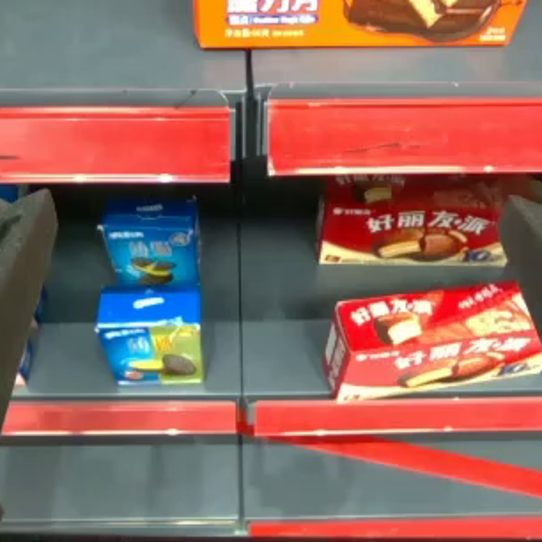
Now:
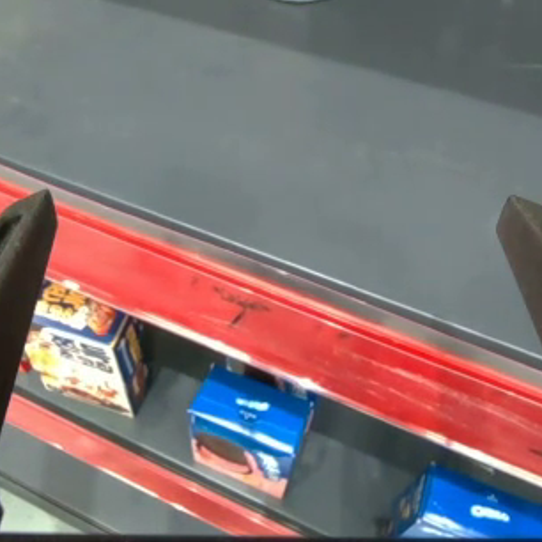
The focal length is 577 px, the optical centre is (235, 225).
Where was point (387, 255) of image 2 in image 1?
out of view
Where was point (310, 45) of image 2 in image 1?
out of view
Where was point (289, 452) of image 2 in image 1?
out of view
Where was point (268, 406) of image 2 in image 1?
out of view
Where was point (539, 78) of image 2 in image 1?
out of view
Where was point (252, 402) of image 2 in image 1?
out of view
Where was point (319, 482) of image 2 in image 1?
[59, 363]
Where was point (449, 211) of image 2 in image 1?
out of view
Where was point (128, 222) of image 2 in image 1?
out of view
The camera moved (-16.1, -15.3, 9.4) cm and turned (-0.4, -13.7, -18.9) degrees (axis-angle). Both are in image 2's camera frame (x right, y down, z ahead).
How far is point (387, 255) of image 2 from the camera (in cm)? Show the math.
Same point in image 1: out of view, so can't triangulate
Depth by eye: about 26.0 cm
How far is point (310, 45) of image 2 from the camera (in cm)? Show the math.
Same point in image 1: out of view, so can't triangulate
Depth by eye: about 34.9 cm
